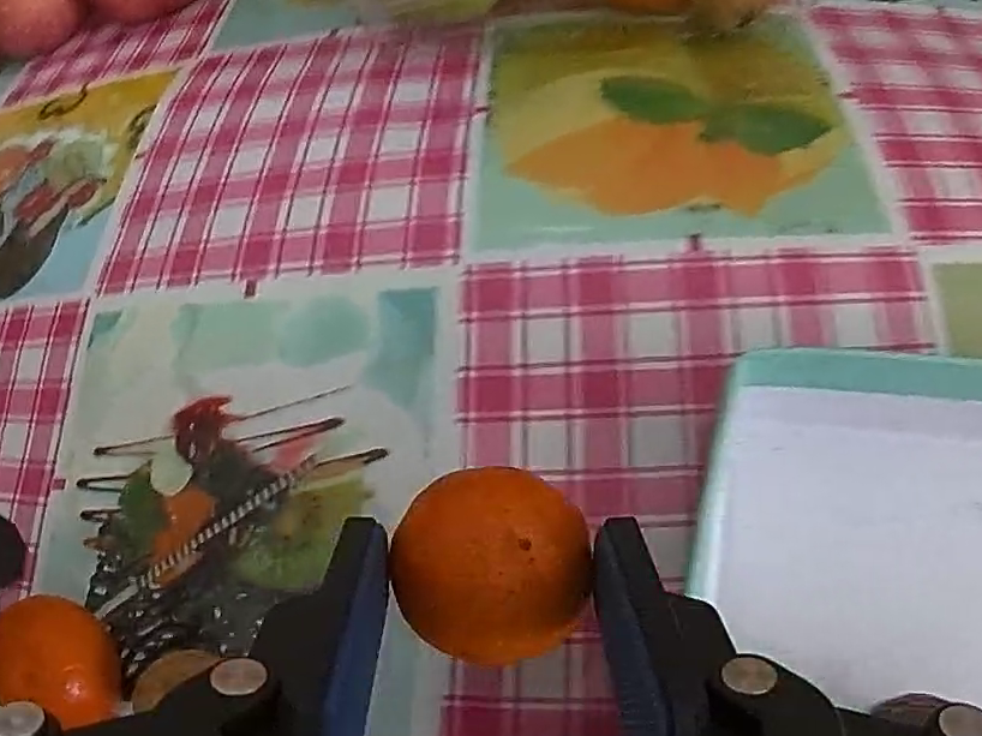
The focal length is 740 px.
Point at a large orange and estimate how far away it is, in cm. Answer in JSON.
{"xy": [489, 562], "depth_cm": 10.6}
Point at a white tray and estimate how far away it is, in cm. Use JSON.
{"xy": [890, 508], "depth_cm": 14.5}
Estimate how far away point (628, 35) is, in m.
0.23
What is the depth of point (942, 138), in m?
0.19
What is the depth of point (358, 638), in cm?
8.7
